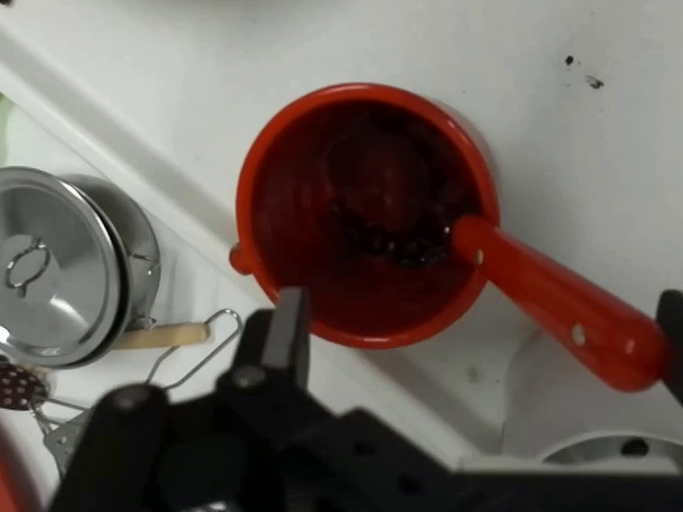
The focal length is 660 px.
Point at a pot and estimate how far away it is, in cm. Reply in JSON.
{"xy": [52, 246], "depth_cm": 29.5}
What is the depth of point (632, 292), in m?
0.274
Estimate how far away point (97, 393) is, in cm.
35.2
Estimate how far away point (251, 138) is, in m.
0.299
